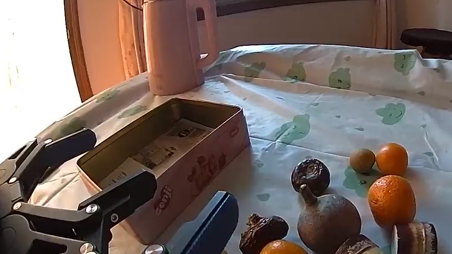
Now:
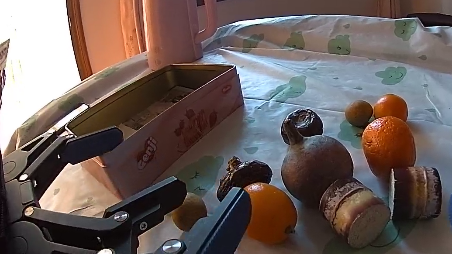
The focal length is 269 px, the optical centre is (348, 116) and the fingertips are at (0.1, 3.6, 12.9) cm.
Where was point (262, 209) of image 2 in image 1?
out of view
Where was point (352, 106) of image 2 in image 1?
[356, 155]
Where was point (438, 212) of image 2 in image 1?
out of view
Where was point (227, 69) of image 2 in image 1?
[234, 112]
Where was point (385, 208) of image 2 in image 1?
out of view
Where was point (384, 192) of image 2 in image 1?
[388, 241]
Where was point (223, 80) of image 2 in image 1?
[231, 124]
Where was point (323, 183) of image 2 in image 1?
[337, 242]
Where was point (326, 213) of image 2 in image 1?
out of view
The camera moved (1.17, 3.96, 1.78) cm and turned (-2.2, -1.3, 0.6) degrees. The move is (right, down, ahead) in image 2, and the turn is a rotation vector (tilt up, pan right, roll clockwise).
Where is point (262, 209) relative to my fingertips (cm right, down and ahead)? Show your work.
Match in image 1: out of view, so can't triangulate
Depth by eye ≈ 13.8 cm
Right of the camera ≈ -4.7 cm
Down from the camera ≈ 5.2 cm
From the fingertips = (right, down, depth) - fingertips = (-4.7, 5.2, 13.8) - (0.1, 3.6, 12.9) = (-4.8, 1.6, 0.9) cm
Between the fingers? maybe
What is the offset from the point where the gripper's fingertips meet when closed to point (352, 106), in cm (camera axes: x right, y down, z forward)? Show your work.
Match in image 1: (356, 155)
Lens distortion: small
Corrected for the turn = (356, 155) rotated by (2.2, 1.3, -0.6) degrees = (362, 144)
Disparity in y = 144 - 106 = 38 px
Pixels from centre = 144 - 116 = 28 px
Depth = (focal length × move down - pixels from centre × move ahead) / disparity = (269 × 3.96 - 28 × 1.78) / 38 = (1065.24 - 49.84) / 38 = 1015.4 / 38 = 26.7 cm
Right of the camera = (x - centre x) × depth / focal length = (352 - 348) × 26.7 / 269 = 0.4 cm
Down from the camera = (y - centre y) × depth / focal length = (106 - 116) × 26.7 / 269 = -1.0 cm
From the fingertips = (right, down, depth) - fingertips = (0.4, -1.0, 26.7) - (0.1, 3.6, 12.9) = (0.3, -4.6, 13.8) cm
Between the fingers? no
